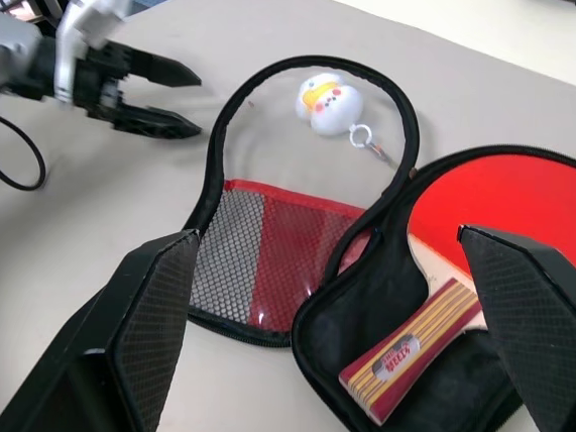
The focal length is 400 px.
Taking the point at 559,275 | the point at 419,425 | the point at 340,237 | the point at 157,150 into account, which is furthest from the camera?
the point at 157,150

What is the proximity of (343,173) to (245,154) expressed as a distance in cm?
9.7

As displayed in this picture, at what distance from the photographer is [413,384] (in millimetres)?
211

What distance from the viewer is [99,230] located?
34.6 cm

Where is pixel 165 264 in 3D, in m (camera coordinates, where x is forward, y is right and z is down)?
(0.081, -0.025, 0.010)

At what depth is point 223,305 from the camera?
10.39 inches

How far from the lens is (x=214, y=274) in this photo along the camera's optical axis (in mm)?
279

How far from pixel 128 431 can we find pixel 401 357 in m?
0.18

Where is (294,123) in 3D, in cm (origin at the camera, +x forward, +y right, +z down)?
(40.3, 0.6, -9.4)

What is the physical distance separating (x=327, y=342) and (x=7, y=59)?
312mm

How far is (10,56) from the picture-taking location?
0.970 ft

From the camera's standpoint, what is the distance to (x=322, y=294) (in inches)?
9.93

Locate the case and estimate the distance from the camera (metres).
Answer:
[271,259], 0.284 metres

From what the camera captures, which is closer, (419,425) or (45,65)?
(419,425)

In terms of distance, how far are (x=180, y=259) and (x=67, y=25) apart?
0.970 feet

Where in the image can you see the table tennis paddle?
(514, 214)

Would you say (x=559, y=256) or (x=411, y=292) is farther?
(x=411, y=292)

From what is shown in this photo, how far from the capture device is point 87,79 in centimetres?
32.2

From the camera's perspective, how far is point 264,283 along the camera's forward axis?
27.3cm
